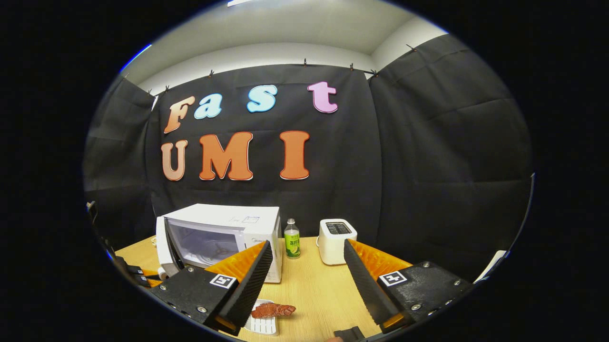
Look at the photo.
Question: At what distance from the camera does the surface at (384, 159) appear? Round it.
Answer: 88 centimeters

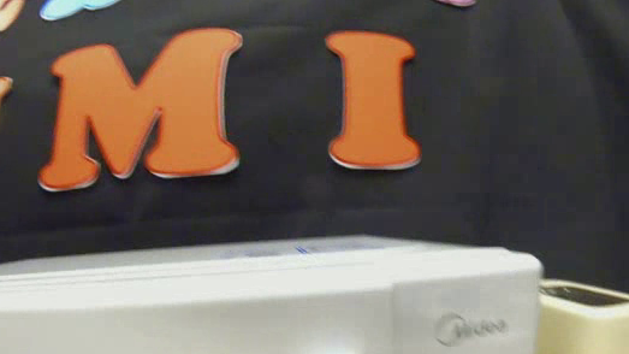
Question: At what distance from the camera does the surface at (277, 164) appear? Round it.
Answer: 65 centimeters

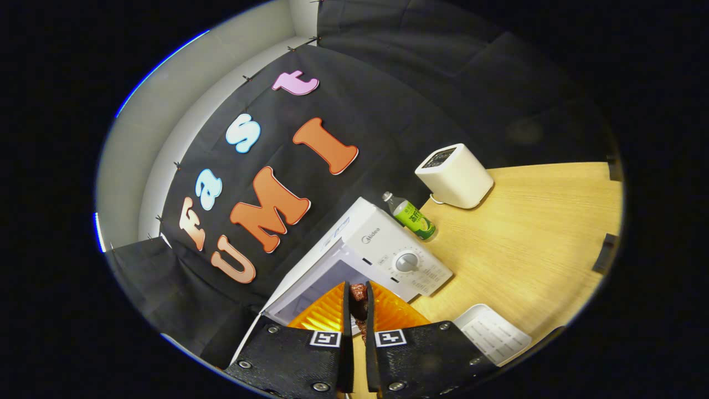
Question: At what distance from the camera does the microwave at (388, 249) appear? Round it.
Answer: 27 centimeters

